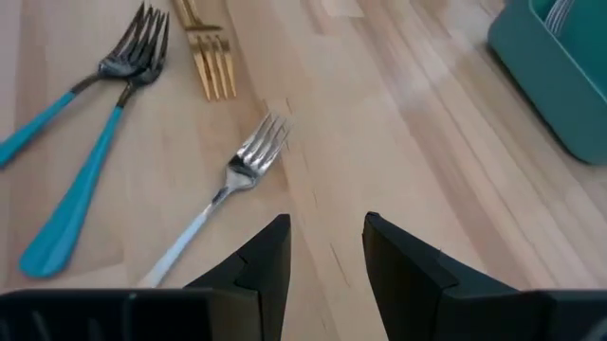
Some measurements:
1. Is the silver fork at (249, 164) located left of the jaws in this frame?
yes
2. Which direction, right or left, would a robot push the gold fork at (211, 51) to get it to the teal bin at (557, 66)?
right
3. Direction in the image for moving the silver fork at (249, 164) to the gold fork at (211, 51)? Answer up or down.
up
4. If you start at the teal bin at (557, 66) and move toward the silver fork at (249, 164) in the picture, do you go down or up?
down
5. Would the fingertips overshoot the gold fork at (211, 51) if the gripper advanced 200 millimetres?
yes
